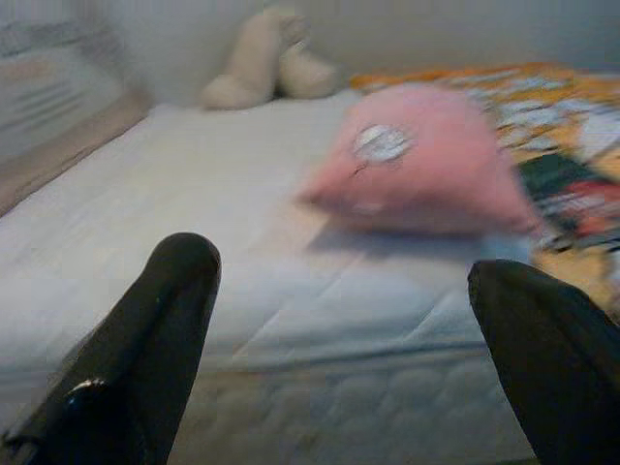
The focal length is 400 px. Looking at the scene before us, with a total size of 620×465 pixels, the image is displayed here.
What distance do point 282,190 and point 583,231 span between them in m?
0.43

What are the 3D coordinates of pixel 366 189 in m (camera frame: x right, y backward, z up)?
(0.058, -0.434, 0.049)

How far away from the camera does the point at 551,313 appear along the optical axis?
2.83 inches

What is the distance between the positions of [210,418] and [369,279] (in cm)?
23.5

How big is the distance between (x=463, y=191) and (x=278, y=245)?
9.20 inches

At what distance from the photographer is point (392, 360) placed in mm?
428

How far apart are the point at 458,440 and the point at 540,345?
49.5 centimetres

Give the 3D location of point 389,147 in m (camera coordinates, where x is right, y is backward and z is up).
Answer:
(0.089, -0.464, 0.101)

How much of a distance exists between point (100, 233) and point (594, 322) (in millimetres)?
627

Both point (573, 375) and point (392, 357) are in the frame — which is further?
point (392, 357)

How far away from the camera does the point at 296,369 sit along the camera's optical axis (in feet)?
1.41

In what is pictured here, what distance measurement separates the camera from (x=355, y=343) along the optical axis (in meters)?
0.43

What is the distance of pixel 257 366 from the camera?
1.409 feet

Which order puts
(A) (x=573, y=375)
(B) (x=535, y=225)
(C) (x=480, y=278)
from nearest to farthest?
(A) (x=573, y=375) → (C) (x=480, y=278) → (B) (x=535, y=225)

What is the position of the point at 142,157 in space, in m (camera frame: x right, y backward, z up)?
(-0.388, -0.903, 0.176)

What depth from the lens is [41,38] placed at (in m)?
0.95

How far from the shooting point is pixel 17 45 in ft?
2.88

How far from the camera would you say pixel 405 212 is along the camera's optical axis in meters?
0.43

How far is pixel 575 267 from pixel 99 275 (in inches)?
21.76

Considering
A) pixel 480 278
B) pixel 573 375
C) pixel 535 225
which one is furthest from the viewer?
pixel 535 225

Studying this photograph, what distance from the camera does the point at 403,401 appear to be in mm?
454

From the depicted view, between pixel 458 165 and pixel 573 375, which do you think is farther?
pixel 458 165

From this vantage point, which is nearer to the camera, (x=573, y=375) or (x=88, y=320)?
(x=573, y=375)
